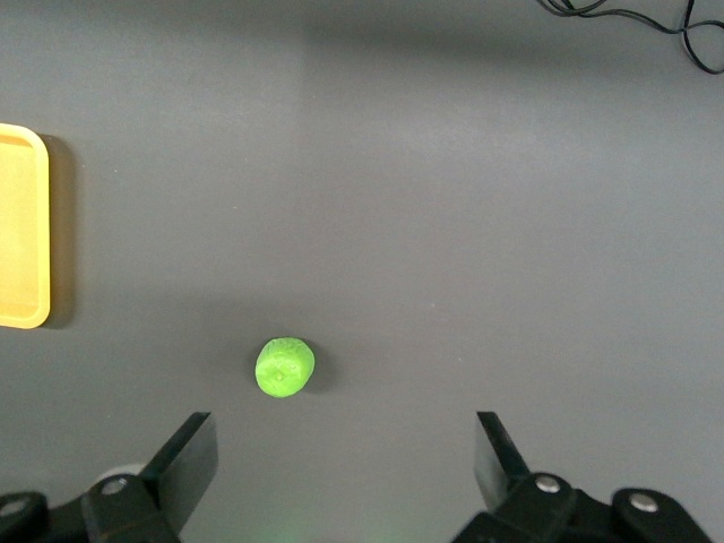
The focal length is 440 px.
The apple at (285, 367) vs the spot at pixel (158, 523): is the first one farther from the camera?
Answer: yep
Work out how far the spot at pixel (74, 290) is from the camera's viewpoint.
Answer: approximately 60.8 cm
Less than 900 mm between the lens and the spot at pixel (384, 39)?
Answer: yep
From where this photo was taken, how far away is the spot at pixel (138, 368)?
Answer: approximately 62.8 cm
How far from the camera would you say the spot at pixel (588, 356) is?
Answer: approximately 60.3 cm
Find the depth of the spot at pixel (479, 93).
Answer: approximately 54.1 cm
